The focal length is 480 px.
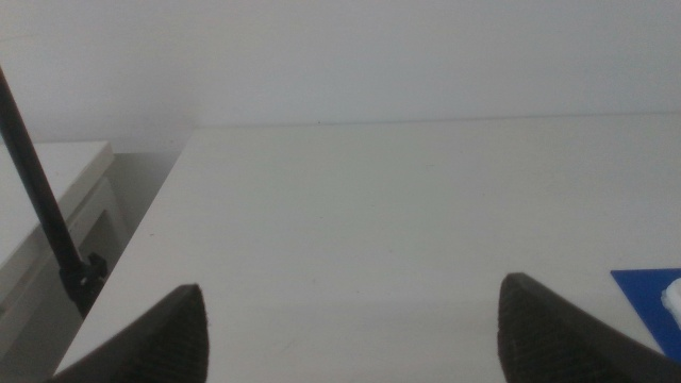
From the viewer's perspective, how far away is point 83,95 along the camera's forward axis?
2.049ft

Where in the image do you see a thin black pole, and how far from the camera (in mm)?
[44, 202], 444 mm

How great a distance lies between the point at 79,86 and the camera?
2.030 ft

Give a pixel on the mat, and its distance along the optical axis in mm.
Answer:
(650, 303), 345 mm

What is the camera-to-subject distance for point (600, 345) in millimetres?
82

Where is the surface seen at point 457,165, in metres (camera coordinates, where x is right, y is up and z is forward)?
(0.124, 0.032, 0.538)

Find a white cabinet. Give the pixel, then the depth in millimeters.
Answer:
(26, 234), 464 millimeters

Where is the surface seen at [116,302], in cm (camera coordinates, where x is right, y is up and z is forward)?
(-17.8, -8.5, 37.6)

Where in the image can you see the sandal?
(675,298)

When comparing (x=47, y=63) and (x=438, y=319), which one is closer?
(x=438, y=319)

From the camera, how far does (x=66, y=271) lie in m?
0.484

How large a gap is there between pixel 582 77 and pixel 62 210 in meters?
0.628

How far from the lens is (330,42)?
1.919 ft

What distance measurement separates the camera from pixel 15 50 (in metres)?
0.595

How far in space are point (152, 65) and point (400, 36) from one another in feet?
1.012

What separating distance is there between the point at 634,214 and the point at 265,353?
34.9 cm

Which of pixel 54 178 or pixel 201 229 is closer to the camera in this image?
pixel 201 229

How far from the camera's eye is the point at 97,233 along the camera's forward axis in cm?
63.8

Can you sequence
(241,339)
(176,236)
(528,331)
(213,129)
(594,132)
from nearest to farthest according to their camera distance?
(528,331) < (241,339) < (176,236) < (594,132) < (213,129)

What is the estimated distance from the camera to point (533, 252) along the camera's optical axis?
15.78 inches

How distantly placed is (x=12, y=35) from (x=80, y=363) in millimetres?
657
